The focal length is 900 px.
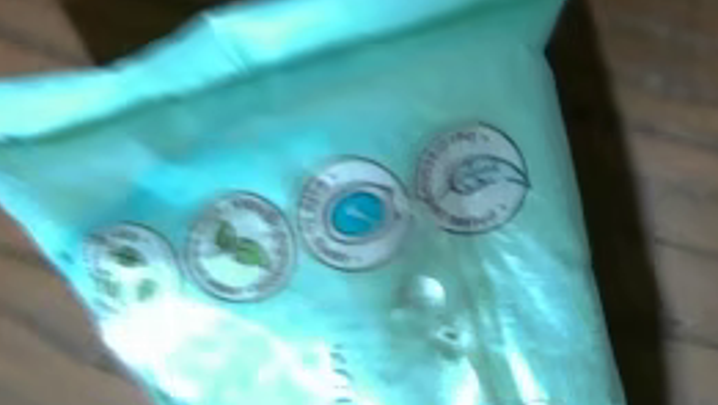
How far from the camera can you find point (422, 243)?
115 mm

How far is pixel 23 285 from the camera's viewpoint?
172mm

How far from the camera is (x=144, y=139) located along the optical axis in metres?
0.120

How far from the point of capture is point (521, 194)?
0.371ft

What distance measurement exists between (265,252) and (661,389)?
0.072 meters

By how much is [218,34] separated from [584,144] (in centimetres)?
5.4

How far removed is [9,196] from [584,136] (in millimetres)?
80

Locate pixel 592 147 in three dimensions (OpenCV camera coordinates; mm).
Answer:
(35, -8, 130)

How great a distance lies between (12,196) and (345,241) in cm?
4.6

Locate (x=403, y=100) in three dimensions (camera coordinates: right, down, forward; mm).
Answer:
(6, -12, 112)

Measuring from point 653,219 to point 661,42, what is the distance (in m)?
0.027

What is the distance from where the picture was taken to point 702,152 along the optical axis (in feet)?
0.409

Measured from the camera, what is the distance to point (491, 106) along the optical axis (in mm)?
111

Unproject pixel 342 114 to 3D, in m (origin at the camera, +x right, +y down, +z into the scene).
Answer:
(-0.002, -0.011, 0.113)

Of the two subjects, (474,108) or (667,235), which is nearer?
(474,108)

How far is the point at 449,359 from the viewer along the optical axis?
0.120 metres

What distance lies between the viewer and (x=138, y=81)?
12.0 cm

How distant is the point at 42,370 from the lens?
18.0 cm

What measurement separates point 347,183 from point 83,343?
0.083 metres
